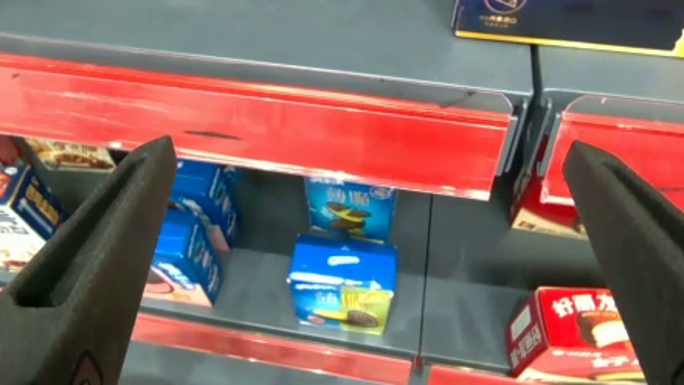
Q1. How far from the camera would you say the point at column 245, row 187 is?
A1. 66.6cm.

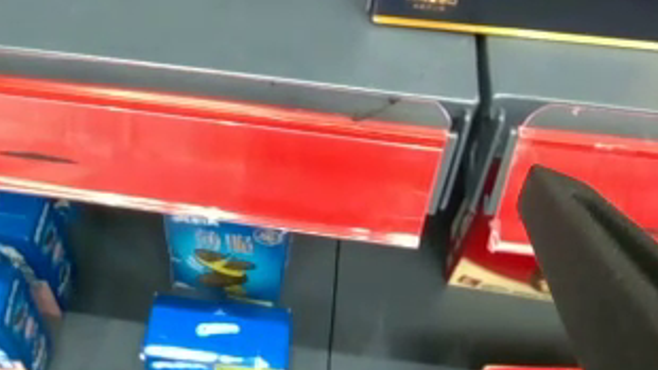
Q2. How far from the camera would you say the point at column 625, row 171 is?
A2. 22.1cm.

